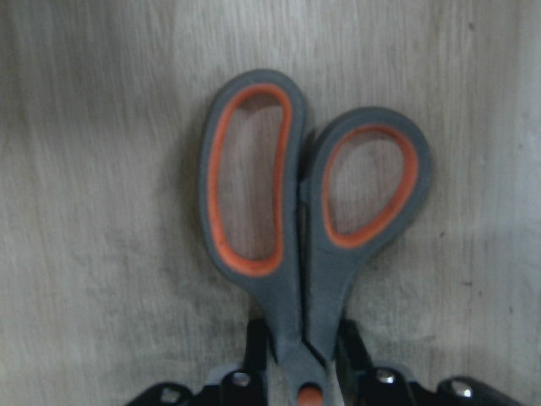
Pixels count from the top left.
<question>Work out how much the end effector should move sideways and vertically to point at the handle at (335, 254).
A) 0.010 m right, 0.043 m down B) 0.010 m right, 0.043 m up</question>
<answer>B</answer>
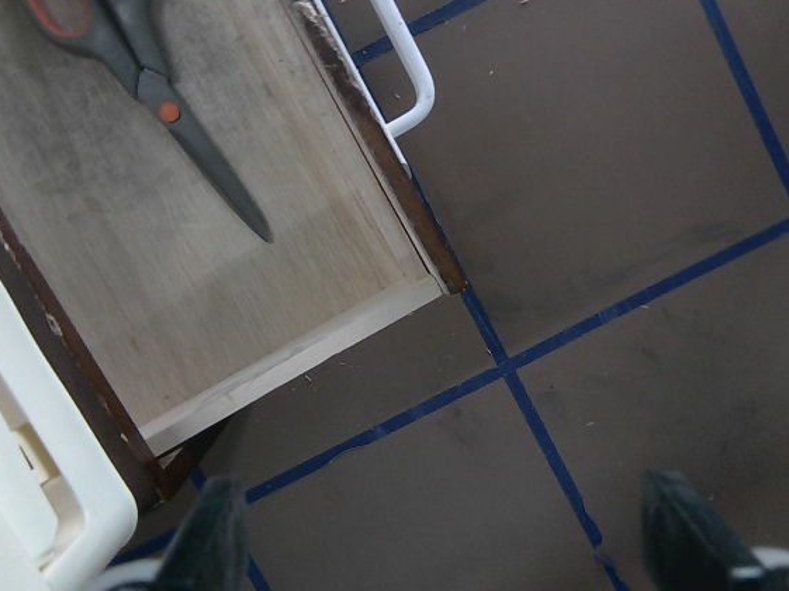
<question>Work out how much the end effector should move sideways and vertically to point at the handle at (63, 7).
A) 0.177 m left, 0.164 m up B) 0.177 m right, 0.164 m up C) 0.177 m left, 0.164 m down D) 0.177 m right, 0.164 m down</question>
<answer>A</answer>
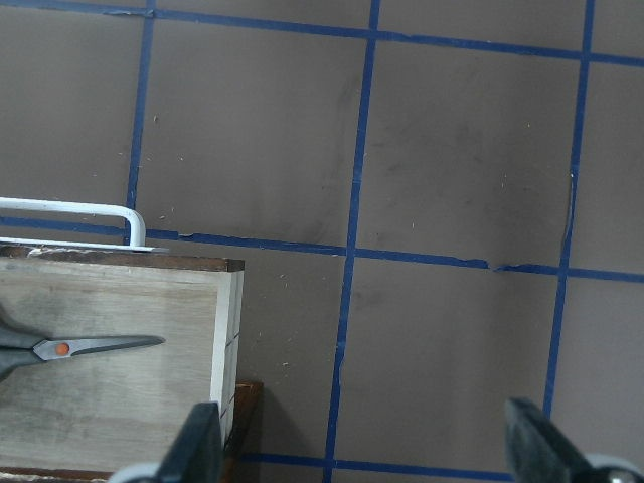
<question>Work out how much the end effector should move sideways and vertically to point at the handle at (10, 203).
A) 0.260 m left, 0.067 m up B) 0.260 m right, 0.067 m down C) 0.260 m left, 0.067 m down D) 0.260 m right, 0.067 m up</question>
<answer>A</answer>
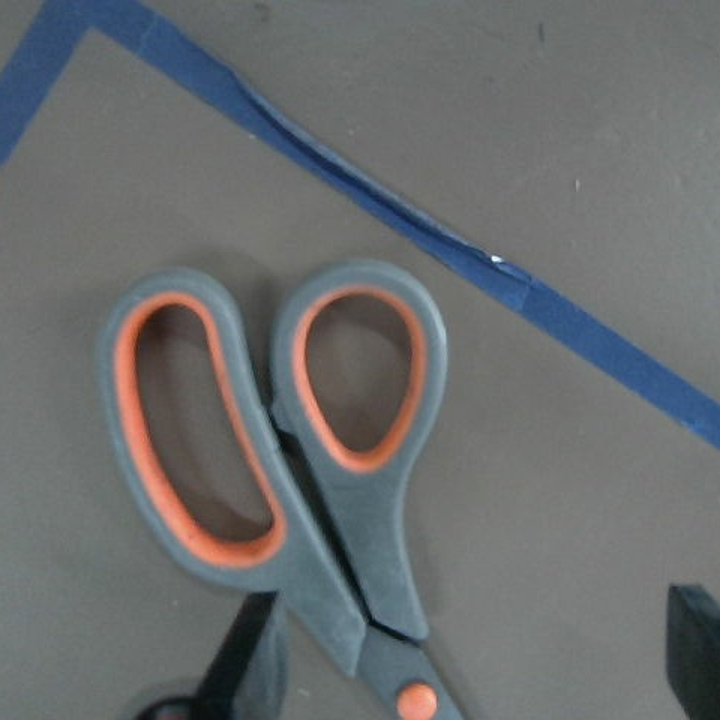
<question>Work out how much the end effector should move sideways and vertically to point at the handle at (288, 561).
A) 0.043 m left, 0.011 m up B) 0.043 m right, 0.011 m up</question>
<answer>A</answer>
